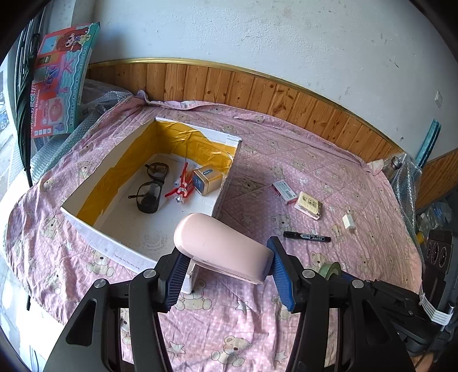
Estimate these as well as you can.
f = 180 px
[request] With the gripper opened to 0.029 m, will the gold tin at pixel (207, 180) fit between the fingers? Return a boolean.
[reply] False
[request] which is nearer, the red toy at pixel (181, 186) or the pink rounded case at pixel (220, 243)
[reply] The pink rounded case
